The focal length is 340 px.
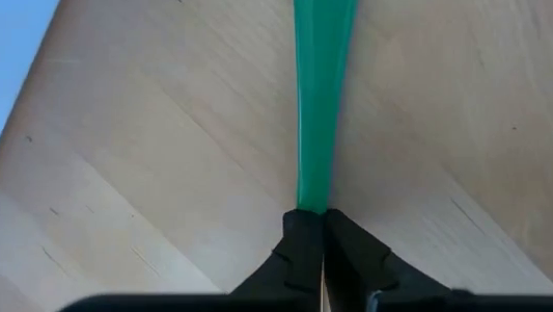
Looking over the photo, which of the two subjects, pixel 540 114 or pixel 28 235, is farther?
pixel 28 235

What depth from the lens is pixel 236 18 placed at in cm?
8.0

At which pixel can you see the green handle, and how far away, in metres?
(313, 199), 0.089 metres

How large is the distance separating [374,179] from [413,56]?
0.100 ft

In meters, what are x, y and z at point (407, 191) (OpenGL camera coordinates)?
(0.033, -0.009, -0.083)

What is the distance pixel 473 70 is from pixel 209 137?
0.066 m

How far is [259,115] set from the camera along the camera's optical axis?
0.086 metres

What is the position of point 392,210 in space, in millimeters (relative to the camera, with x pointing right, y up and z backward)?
(30, -14, -86)

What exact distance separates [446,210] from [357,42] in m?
0.047

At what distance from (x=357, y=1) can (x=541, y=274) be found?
0.081 metres

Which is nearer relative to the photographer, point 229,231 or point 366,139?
point 366,139

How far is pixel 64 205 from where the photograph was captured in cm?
11.6

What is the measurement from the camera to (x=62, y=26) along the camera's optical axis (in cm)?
9.3

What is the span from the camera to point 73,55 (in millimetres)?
95

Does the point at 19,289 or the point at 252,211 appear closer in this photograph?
the point at 252,211

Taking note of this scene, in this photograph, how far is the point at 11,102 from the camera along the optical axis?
10.6cm

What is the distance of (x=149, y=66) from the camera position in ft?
0.296

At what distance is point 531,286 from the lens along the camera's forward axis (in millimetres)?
83
